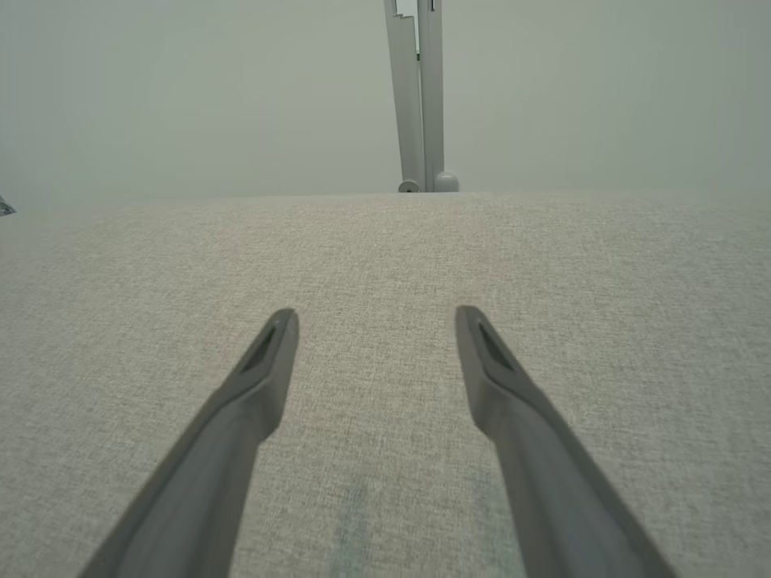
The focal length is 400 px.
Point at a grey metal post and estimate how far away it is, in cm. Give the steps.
Location: (411, 96)
Opposite edges: (394, 97), (442, 94)
Size in the image = √((442 - 394)² + (97 - 94)²) = 48 px
Actual size ≈ 7.0 cm
Depth = focal length · actual size / size in the image = 400 · 7.0 / 48 = 58.3 cm
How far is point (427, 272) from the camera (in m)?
0.246
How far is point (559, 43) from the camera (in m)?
0.499
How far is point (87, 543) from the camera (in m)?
0.150
